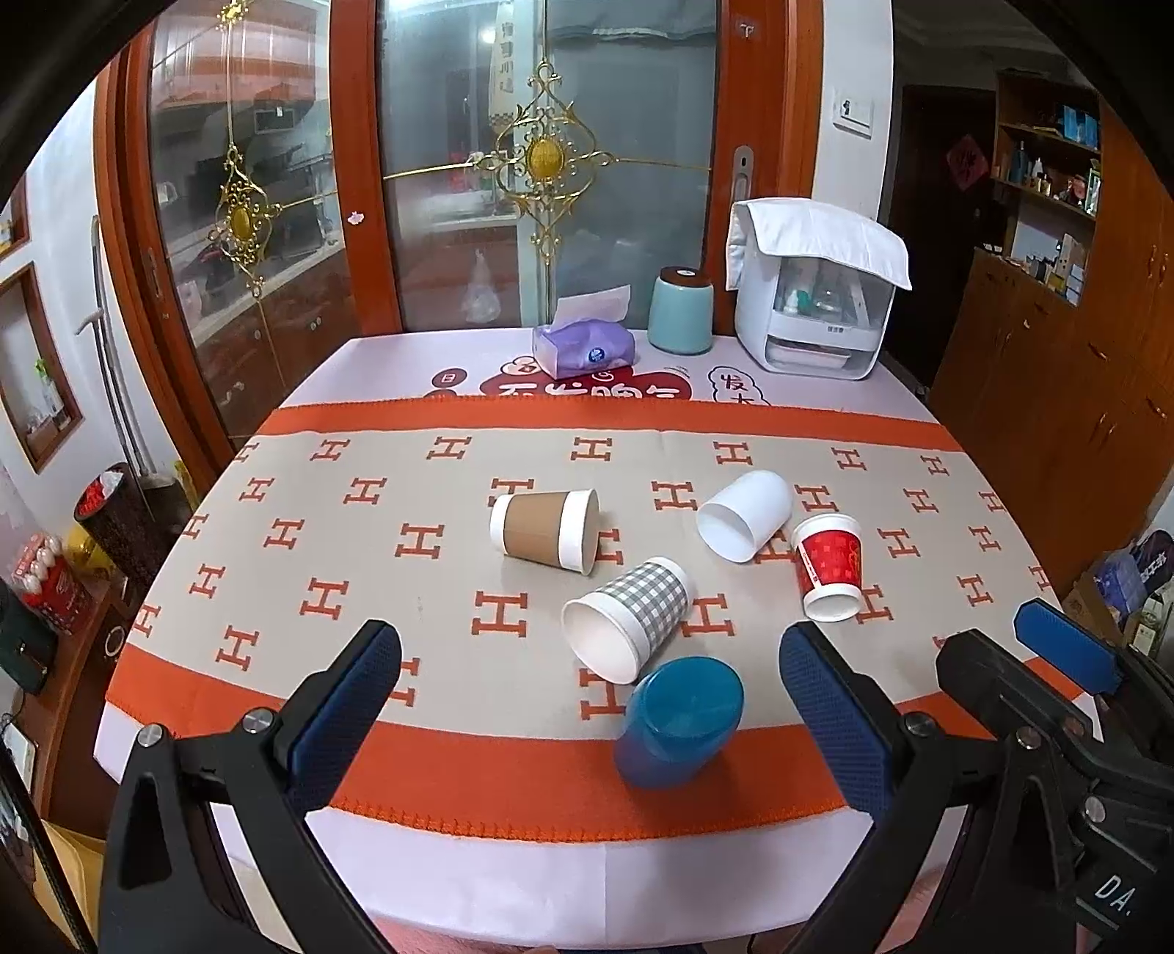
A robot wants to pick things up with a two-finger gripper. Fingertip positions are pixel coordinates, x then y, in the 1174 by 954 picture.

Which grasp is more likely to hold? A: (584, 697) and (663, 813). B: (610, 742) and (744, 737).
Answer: B

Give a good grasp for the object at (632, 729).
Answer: [[617, 689], [737, 755]]

